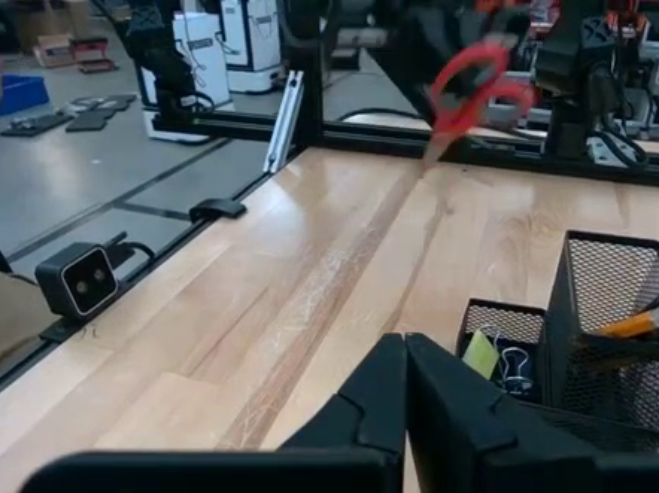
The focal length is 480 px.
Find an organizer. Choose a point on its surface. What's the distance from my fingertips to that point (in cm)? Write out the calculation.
Where the fingertips would meet: pixel (400, 351), depth ≈ 10.9 cm
Organizer: pixel (617, 380), depth ≈ 23.1 cm
Forward = object depth − fingertip depth = 23.1 − 10.9 = 12.2 cm
Right of the fingertips ≈ 11.8 cm
Down from the fingertips ≈ 3.5 cm
Straight-line distance = √(forward² + right² + down²) = √(12.2² + 11.8² + 3.5²) = 17.3 cm
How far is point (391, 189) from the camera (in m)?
0.576
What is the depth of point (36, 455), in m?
0.274
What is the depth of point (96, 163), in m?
2.970
